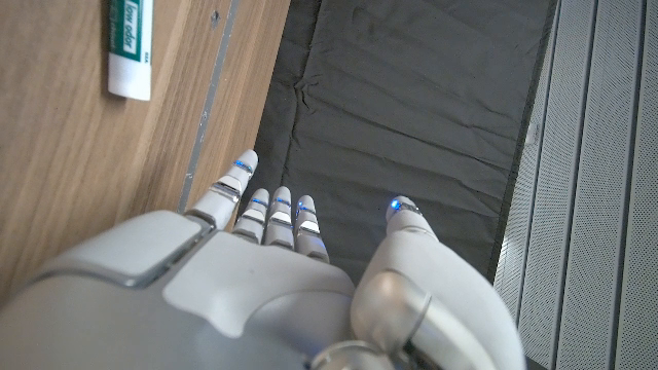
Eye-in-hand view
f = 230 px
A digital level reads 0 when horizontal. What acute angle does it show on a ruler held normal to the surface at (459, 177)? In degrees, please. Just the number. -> 4
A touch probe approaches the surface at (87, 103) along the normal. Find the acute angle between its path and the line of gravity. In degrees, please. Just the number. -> 0
